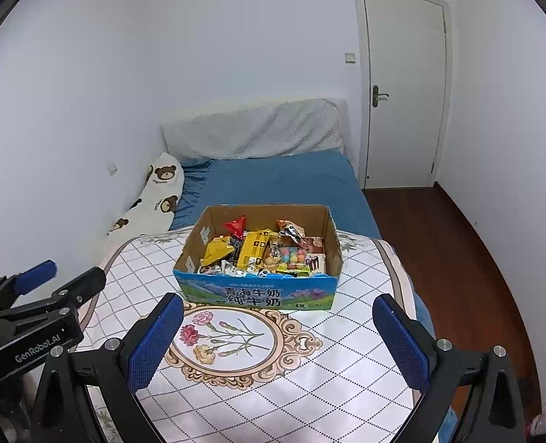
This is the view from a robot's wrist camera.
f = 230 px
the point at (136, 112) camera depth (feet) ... 5
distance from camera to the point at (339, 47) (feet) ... 4
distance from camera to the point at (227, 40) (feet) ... 4
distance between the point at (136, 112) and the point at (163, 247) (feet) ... 5
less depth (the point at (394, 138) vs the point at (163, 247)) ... point at (163, 247)
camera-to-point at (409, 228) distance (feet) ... 6
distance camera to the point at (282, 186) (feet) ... 5
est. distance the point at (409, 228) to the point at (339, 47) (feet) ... 5
